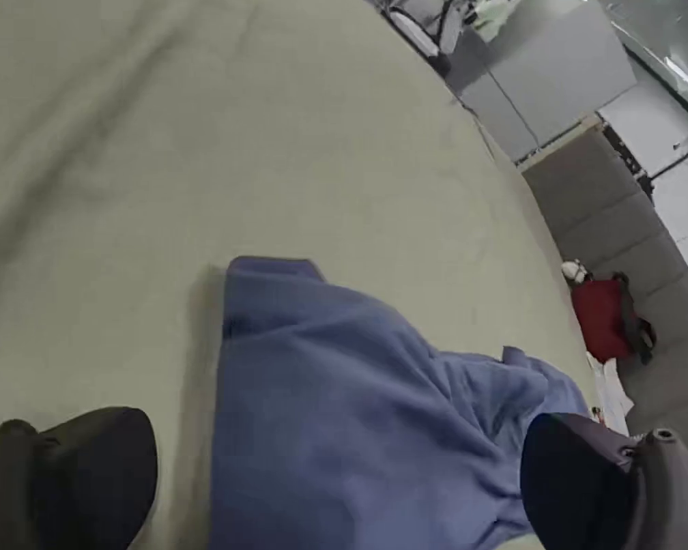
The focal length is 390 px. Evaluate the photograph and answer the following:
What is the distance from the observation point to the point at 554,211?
1.173 meters

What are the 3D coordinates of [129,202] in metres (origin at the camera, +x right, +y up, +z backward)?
(-0.080, 0.026, -0.129)

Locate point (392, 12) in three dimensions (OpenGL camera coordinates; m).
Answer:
(0.376, 2.001, -2.510)

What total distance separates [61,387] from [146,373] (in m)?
0.028

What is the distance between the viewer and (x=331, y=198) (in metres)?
0.237

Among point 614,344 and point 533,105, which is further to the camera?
point 533,105

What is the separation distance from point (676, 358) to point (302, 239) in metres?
1.086

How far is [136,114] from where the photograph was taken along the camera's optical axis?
147mm

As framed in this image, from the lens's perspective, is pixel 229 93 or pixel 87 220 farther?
pixel 229 93

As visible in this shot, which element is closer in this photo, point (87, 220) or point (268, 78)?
point (87, 220)

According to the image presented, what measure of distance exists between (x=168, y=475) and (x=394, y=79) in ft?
1.866

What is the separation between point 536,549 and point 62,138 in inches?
15.91

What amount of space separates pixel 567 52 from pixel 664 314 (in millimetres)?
2806

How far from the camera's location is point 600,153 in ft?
3.568

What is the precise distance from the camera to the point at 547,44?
252.9 centimetres

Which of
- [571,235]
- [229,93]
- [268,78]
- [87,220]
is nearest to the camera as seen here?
[87,220]

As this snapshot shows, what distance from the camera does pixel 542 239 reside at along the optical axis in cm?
94.2

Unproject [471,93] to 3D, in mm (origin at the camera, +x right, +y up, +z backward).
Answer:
(1103, 1544, -2975)

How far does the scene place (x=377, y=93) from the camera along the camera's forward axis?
1.381 feet

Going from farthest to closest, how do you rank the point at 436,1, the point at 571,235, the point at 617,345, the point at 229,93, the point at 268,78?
the point at 436,1 > the point at 571,235 > the point at 617,345 > the point at 268,78 > the point at 229,93

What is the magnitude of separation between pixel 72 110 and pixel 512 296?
0.470 meters

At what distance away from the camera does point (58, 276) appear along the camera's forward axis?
0.325ft

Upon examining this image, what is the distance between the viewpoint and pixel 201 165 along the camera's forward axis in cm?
16.5
